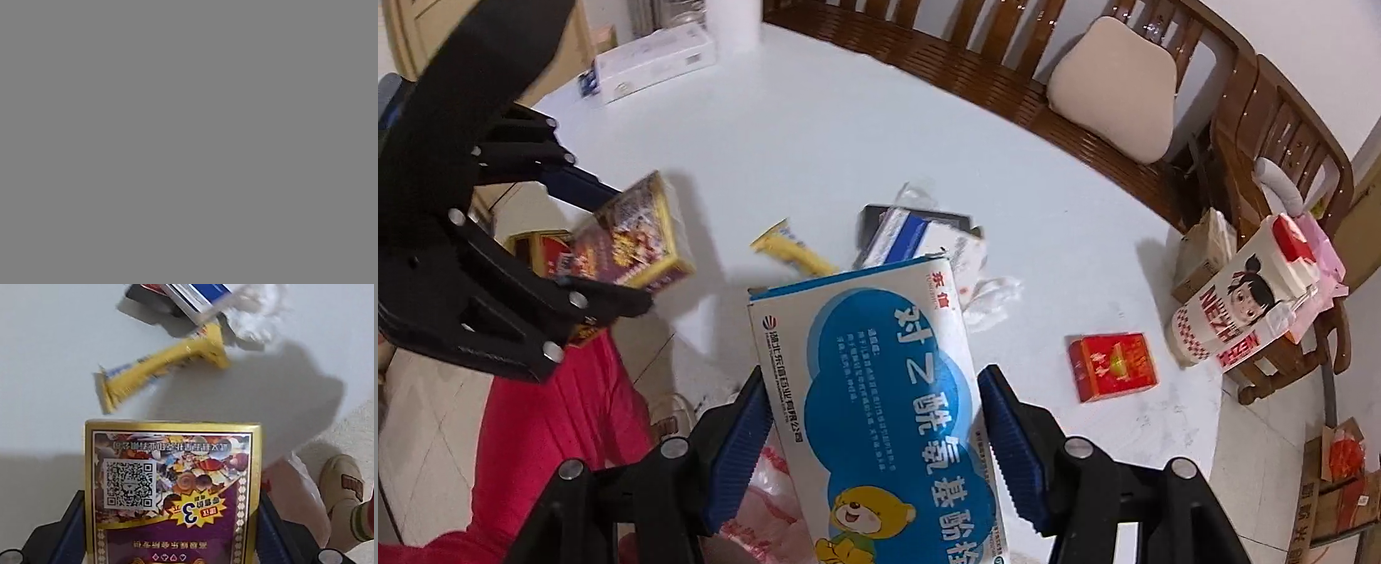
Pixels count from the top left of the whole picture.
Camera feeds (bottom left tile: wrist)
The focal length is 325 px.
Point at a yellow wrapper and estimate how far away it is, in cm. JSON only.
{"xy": [160, 370], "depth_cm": 25.0}
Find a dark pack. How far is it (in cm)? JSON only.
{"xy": [152, 291], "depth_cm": 26.9}
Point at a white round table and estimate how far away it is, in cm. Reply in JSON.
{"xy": [4, 312], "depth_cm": 31.4}
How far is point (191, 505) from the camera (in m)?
0.10
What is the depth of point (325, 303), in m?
0.28
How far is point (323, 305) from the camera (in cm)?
28.2
